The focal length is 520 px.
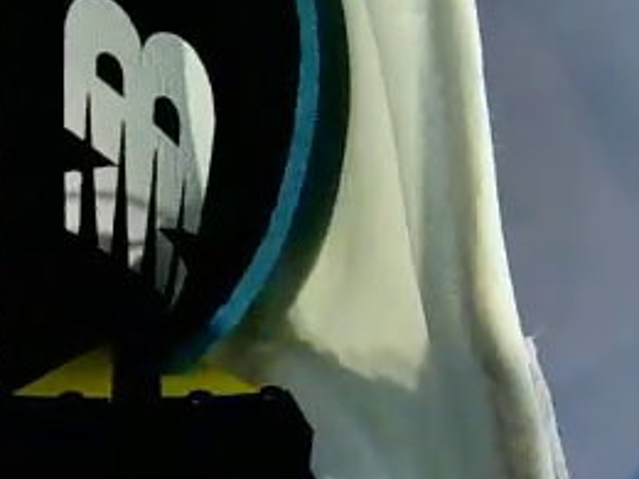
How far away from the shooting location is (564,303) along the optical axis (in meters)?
0.185

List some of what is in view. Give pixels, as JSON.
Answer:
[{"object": "dark insole", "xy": [143, 104]}]

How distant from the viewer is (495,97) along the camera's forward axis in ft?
0.519

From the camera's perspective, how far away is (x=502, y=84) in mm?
159

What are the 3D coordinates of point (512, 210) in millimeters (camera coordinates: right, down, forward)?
(66, -7, 167)

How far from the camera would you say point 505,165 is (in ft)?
0.535

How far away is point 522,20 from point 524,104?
2.8 cm

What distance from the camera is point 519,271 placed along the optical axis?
0.173m

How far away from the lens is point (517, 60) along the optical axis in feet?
0.525

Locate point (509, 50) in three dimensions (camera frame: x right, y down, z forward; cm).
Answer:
(6.7, -5.7, 15.8)

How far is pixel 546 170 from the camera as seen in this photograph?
0.560 ft

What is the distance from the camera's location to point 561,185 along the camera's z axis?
175 mm
